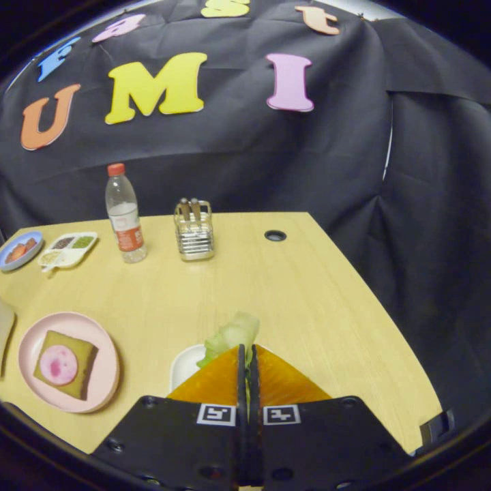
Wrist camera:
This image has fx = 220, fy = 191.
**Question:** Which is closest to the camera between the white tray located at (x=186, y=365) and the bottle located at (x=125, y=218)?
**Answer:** the white tray

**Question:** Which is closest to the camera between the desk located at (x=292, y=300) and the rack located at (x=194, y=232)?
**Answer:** the desk

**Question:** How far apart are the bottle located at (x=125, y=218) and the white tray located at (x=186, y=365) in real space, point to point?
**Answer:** ~31.9cm

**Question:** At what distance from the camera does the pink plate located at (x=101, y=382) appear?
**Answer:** ~17.9cm

